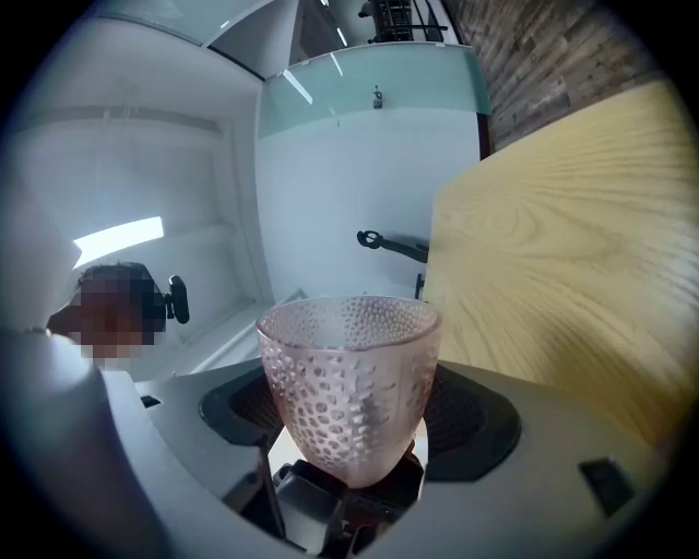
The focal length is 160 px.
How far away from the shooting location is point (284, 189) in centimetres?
155.7

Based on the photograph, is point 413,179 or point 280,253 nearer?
point 413,179

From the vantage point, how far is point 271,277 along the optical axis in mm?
2056

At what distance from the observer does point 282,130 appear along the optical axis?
131.8cm

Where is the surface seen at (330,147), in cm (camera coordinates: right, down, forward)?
(-19.1, -119.4, 129.1)

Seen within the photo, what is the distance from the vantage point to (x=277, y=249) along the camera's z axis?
185.5 centimetres

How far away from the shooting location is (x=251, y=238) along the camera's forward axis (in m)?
1.975

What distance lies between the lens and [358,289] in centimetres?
172.4

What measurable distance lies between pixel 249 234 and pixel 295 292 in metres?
1.022

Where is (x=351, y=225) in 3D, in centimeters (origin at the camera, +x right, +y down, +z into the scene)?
(0.1, -48.6, 150.8)

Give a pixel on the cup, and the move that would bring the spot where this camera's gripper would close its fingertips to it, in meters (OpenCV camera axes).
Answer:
(346, 376), offset (0.006, -0.019, -0.055)

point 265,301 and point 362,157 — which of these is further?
point 265,301

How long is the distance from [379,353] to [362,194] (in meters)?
1.536

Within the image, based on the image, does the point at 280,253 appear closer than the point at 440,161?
No

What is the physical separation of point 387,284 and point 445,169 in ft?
3.799

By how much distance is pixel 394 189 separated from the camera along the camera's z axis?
1293 millimetres

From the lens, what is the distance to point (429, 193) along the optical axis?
1.224m

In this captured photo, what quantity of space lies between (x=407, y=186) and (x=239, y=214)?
6.914 feet
